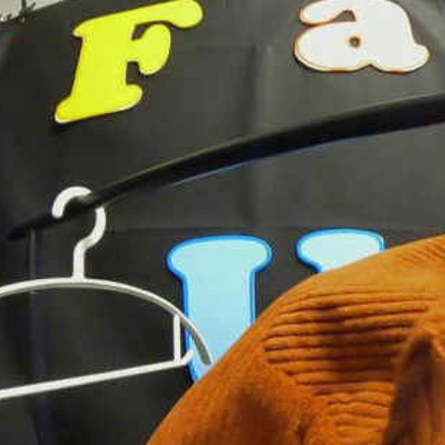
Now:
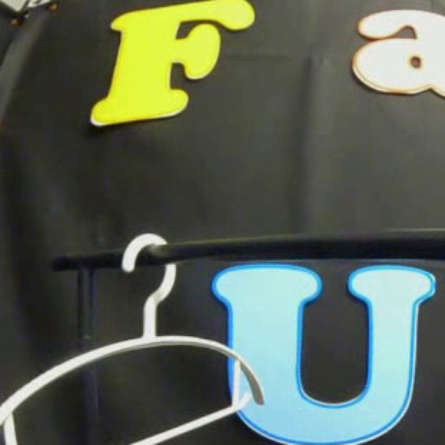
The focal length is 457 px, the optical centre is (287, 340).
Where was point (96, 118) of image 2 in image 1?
[59, 115]
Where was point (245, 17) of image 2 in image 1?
[194, 16]
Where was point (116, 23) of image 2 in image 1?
[78, 30]
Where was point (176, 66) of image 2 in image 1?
[131, 64]
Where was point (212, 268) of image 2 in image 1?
[166, 240]
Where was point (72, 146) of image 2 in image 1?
[38, 144]
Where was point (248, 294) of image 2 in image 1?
[201, 265]
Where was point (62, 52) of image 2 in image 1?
[30, 60]
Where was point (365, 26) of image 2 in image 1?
[306, 14]
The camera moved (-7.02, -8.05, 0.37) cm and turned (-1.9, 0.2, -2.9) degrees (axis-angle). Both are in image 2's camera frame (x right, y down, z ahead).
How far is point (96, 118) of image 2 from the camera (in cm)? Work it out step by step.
In image 1: (59, 115)
Lens distortion: too large to triangulate
Depth: about 70.3 cm
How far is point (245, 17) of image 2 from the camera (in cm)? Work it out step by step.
In image 1: (194, 16)
Lens distortion: too large to triangulate
Depth: about 66.0 cm
